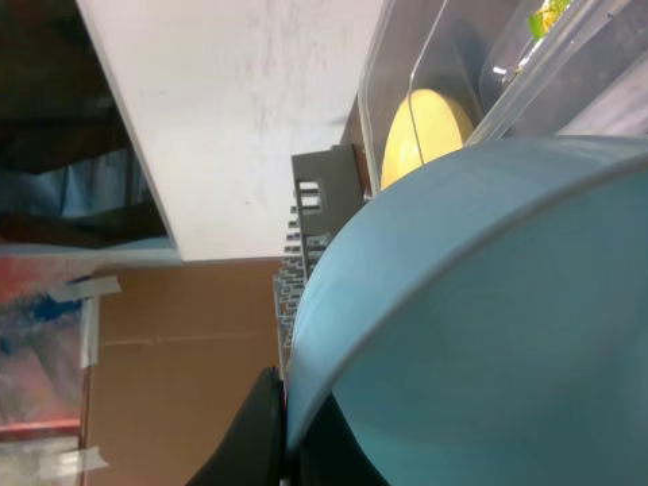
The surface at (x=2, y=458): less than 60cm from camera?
No.
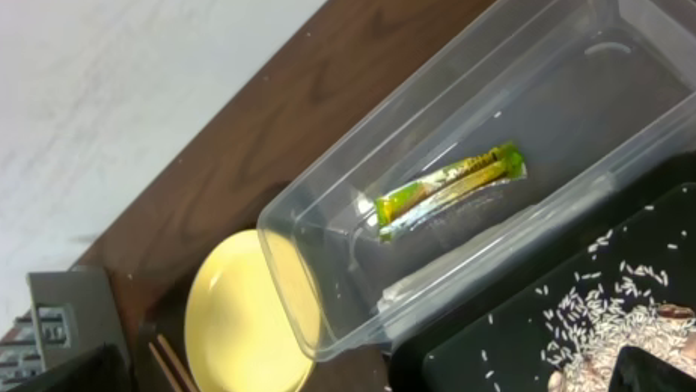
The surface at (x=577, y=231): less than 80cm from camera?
Yes.
